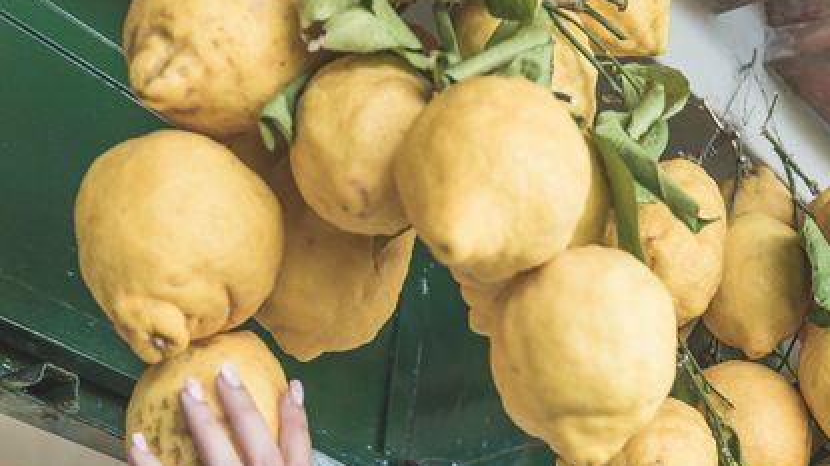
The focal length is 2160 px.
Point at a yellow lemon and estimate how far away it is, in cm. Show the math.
Position in the image: (177, 241)
Edges: (157, 133), (195, 339)
Span in pixels = √((195 − 157)² + (339 − 133)²) = 209 px
Actual span ≈ 11.1 cm
Depth = focal length × actual span / span in pixels = 2160 × 11.1 / 209 = 114.7 cm
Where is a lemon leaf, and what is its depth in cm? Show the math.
Position in the image: (623, 199)
Edges: (599, 137), (647, 265)
Span in pixels = √((647 − 599)² + (265 − 137)²) = 137 px
Actual span ≈ 7.8 cm
Depth = focal length × actual span / span in pixels = 2160 × 7.8 / 137 = 123.0 cm
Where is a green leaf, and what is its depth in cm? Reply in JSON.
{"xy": [357, 21], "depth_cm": 117.6}
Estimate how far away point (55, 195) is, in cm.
161.0
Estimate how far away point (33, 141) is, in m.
1.61
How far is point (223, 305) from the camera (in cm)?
115.3
